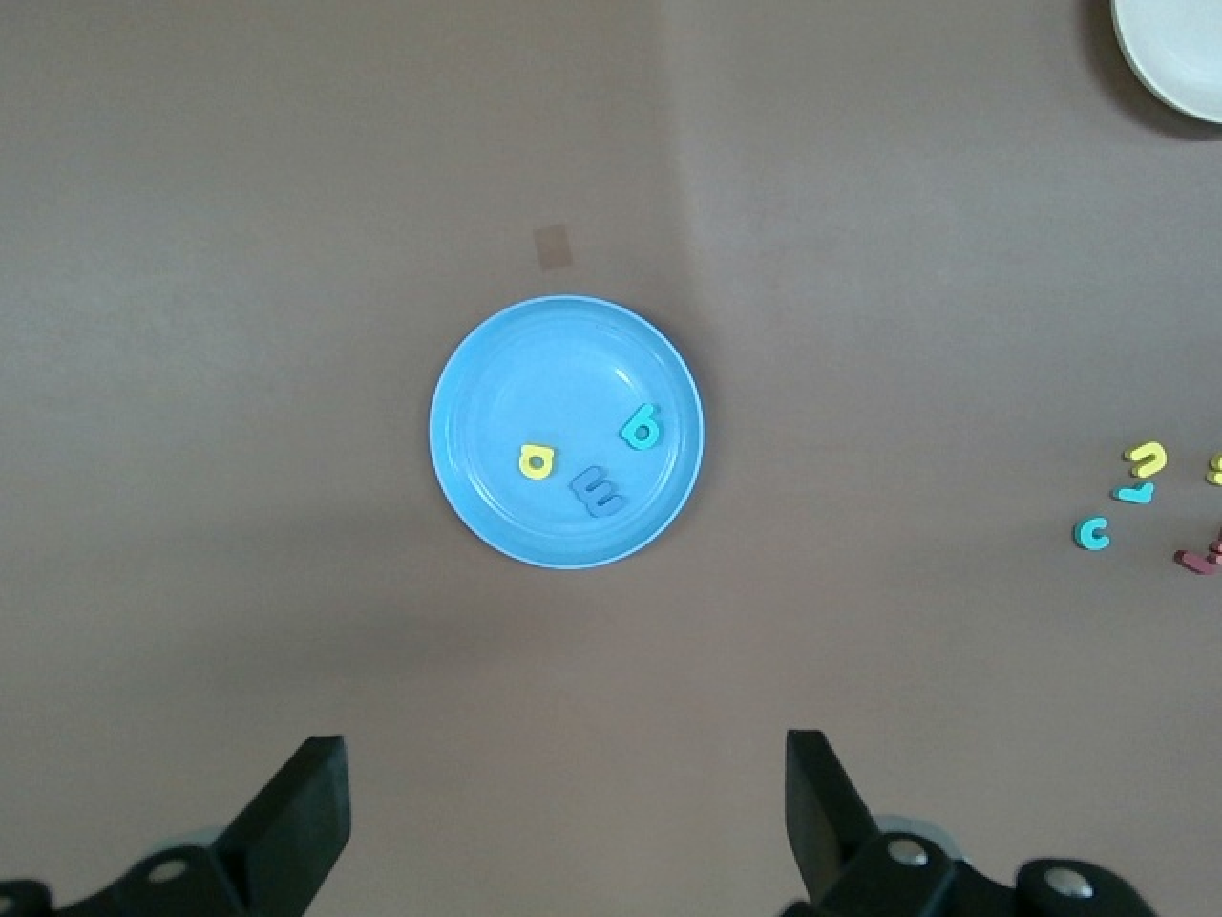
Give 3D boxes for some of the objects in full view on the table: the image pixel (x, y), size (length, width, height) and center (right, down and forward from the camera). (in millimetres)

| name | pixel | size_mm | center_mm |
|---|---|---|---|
| blue plate | [568, 432] | [194, 193, 18] | [-32, -18, 548] |

